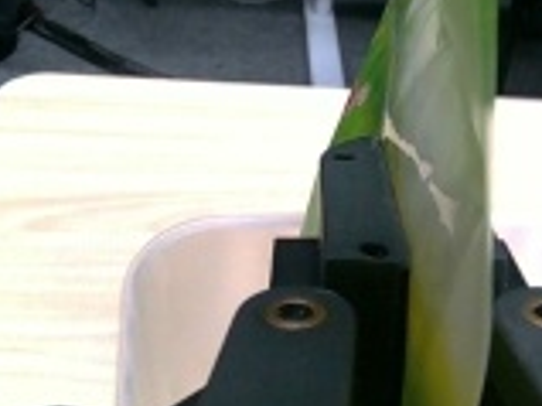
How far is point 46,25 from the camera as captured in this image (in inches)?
59.71

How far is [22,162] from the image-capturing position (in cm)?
34.8

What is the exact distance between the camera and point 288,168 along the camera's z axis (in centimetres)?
36.1

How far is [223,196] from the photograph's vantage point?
34.4 centimetres

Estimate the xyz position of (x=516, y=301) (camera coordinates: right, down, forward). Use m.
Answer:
(0.026, 0.011, 0.077)

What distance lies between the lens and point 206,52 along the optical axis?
1.550 metres

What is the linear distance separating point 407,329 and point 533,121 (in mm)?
359

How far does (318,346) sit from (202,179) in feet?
0.927

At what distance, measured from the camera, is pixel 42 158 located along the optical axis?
35.1 centimetres

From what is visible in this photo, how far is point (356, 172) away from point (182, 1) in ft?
5.458

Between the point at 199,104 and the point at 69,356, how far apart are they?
0.535 feet

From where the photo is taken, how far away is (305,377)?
0.218 feet

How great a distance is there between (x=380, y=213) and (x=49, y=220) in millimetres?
255

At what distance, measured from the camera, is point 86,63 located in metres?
1.492

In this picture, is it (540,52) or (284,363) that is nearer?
(284,363)

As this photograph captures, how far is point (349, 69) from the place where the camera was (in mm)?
1521

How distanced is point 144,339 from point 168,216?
143 millimetres

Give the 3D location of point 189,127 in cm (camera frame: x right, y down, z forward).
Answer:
(-4.0, -3.8, 37.7)

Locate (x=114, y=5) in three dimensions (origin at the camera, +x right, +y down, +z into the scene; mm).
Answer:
(-340, -434, 1657)
